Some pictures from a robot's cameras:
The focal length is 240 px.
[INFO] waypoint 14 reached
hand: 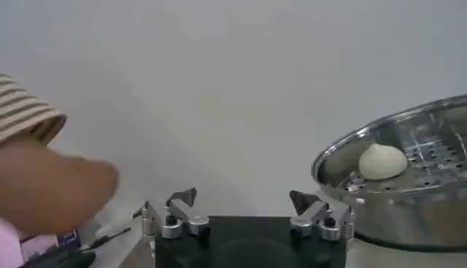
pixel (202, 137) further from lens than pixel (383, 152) Yes.
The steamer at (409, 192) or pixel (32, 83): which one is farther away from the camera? Pixel (32, 83), by depth.
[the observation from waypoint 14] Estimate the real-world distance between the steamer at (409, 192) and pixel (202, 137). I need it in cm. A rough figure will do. About 53 centimeters.
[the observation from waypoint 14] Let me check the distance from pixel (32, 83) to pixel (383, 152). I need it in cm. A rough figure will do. It comes to 92 centimeters.
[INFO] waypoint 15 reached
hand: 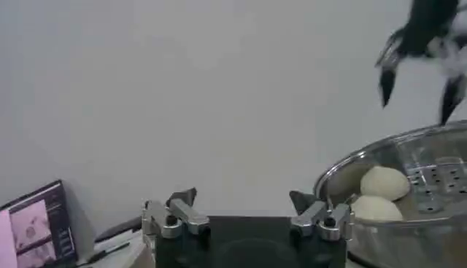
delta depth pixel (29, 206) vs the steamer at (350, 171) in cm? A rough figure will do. By about 26 centimeters.
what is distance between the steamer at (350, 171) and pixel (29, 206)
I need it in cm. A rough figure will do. About 90 centimeters, straight-line.
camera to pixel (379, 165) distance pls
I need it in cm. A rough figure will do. I'd say 47 centimeters.
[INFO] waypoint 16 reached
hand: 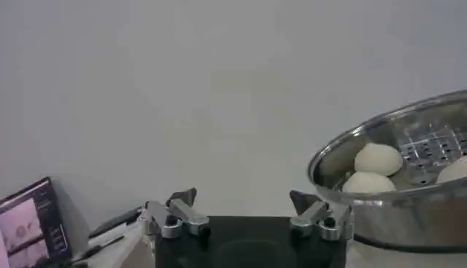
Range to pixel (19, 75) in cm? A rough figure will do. Somewhere near 68 centimeters.
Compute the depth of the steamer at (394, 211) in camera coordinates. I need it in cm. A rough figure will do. Estimated at 24 centimeters.
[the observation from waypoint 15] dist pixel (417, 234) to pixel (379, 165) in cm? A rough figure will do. Around 26 centimeters.
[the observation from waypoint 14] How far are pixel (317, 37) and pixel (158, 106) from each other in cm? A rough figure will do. Roughly 47 centimeters.
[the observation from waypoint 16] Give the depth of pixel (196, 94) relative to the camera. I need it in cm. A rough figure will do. The camera is 66 centimeters from pixel (196, 94).
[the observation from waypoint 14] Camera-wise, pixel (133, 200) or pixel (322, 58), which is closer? Should be pixel (322, 58).
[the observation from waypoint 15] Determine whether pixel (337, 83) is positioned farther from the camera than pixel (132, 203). No.
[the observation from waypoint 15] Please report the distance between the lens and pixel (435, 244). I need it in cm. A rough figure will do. It's roughly 23 centimeters from the lens.
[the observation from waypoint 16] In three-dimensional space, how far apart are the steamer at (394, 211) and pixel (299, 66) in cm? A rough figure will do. About 46 centimeters.
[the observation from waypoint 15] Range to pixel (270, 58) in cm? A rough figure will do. The depth is 64 centimeters.
